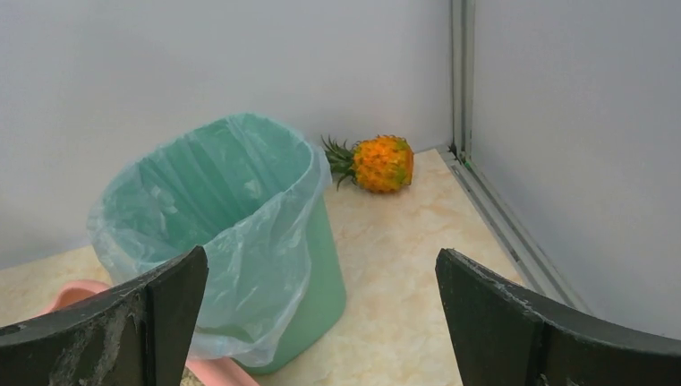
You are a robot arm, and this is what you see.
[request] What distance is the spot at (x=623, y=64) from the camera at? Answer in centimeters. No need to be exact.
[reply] Approx. 36cm
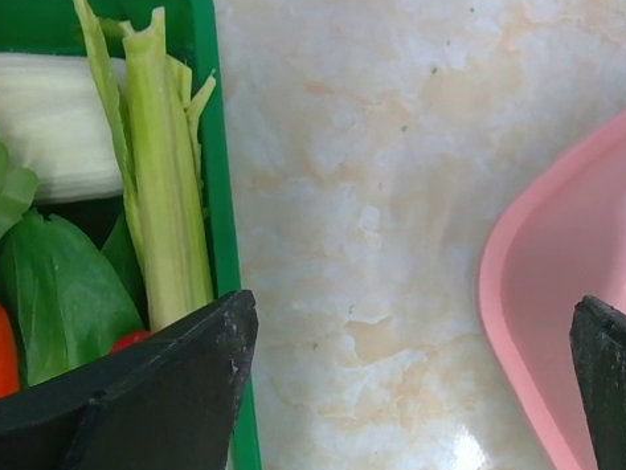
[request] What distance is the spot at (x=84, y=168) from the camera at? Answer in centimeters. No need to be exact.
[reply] Approx. 30cm
